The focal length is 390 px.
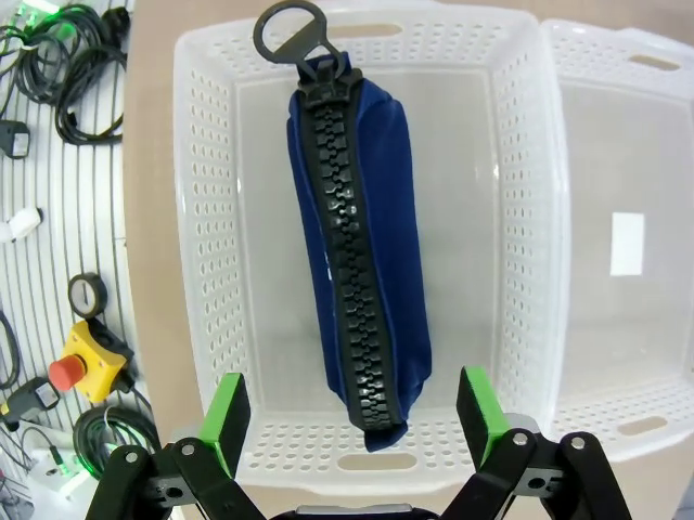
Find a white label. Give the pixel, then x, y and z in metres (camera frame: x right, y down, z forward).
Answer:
(627, 243), at (0.227, -0.020, 0.263)

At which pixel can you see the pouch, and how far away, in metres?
(358, 282), 0.184 metres

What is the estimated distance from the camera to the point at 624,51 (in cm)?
18.8

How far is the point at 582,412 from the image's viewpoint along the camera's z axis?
0.264 metres

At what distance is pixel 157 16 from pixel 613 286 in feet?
1.445

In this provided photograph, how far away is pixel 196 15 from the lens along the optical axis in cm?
25.9

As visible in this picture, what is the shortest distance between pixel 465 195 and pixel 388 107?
0.299 ft

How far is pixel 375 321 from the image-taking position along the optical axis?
188mm

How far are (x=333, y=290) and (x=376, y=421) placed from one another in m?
0.080

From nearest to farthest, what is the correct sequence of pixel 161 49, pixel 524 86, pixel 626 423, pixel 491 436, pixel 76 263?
pixel 491 436, pixel 524 86, pixel 626 423, pixel 161 49, pixel 76 263

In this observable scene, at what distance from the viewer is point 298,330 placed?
290mm

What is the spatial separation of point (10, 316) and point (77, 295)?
0.198 meters

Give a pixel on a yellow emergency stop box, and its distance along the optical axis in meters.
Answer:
(74, 363), 0.380 meters

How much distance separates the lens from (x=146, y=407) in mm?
468

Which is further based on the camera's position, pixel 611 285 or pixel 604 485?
pixel 611 285

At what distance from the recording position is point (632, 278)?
0.875ft

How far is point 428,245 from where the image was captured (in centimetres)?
27.4

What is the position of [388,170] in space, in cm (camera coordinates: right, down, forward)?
(2.4, -5.6, 21.9)

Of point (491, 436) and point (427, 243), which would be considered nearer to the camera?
point (491, 436)

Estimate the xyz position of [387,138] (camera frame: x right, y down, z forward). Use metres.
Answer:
(0.023, -0.074, 0.215)
